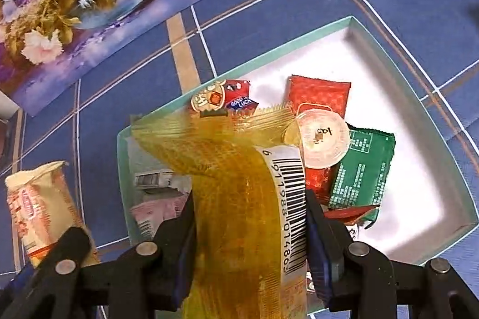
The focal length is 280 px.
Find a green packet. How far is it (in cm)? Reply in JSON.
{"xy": [365, 171], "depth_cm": 20.2}
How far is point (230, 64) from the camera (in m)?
0.32
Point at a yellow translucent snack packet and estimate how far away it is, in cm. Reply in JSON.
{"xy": [240, 211], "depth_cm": 9.1}
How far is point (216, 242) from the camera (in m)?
0.09
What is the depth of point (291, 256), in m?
0.09
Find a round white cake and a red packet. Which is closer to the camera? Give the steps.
Round white cake: pixel (322, 139), depth ≈ 20.0 cm
Red packet: pixel (320, 91), depth ≈ 26.2 cm
Compare the depths: 20.0 < 26.2
Closer to the camera: round white cake
